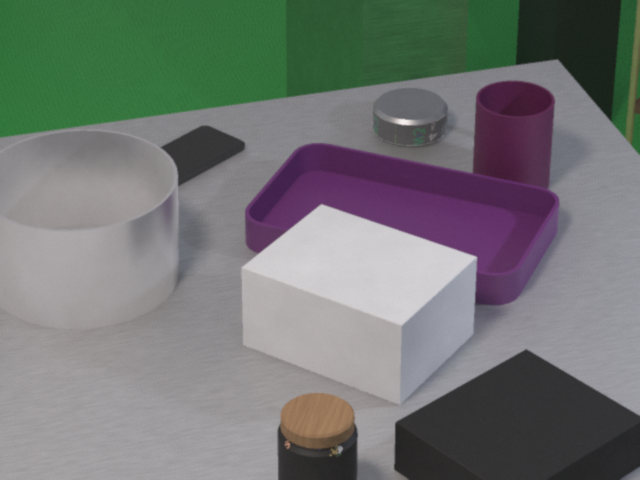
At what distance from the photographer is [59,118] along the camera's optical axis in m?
4.179

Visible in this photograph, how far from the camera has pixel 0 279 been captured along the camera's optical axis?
6.818 feet

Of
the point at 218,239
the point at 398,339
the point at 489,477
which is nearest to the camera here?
the point at 489,477

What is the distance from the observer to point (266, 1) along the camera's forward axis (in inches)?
182.31

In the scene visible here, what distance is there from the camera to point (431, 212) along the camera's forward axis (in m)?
2.251

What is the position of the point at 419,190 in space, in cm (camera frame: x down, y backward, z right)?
(-5.4, -228.9, 10.8)

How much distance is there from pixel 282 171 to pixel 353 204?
0.084 meters

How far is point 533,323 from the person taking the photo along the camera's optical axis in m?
2.078

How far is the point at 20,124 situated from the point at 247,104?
1.773 metres

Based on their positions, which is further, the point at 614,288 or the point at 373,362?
the point at 614,288

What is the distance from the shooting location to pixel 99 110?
13.804 feet

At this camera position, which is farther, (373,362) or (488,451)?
(373,362)

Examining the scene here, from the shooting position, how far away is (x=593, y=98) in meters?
4.109

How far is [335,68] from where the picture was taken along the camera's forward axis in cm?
369.2

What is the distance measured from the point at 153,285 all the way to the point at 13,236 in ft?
0.493

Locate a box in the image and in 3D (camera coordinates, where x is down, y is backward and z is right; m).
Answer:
[359, 302], at (0.058, -1.946, 0.037)

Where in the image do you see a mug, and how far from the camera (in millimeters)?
(514, 132), 2230 millimeters

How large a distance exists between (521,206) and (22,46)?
238.3cm

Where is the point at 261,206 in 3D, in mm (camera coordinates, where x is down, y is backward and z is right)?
(-35, -2226, -62)
